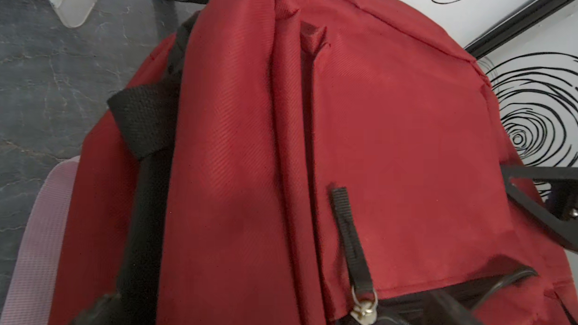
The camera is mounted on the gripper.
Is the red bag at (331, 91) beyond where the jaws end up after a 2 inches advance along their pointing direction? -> yes
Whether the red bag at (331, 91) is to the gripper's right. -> yes
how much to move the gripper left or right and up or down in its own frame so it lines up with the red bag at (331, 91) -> right by 1.3 inches; up by 1.0 inches
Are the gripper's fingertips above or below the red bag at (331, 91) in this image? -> below
